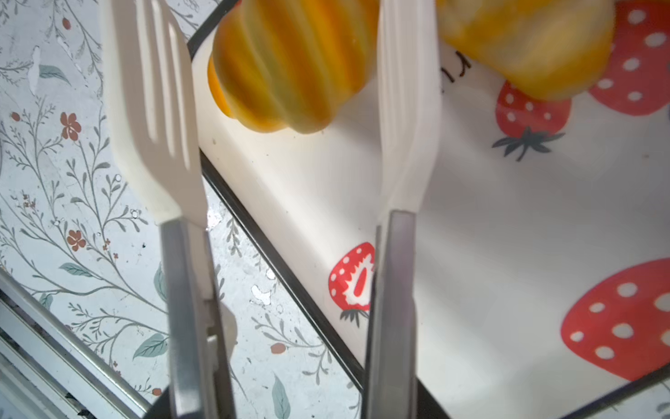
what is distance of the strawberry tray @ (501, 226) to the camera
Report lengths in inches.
6.7 in
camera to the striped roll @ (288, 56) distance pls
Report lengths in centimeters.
12.3 cm
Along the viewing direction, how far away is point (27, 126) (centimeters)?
19.8 cm
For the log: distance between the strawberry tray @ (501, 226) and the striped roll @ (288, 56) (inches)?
5.2 in
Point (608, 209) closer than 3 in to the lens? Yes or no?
no
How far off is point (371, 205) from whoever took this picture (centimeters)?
17.6 cm
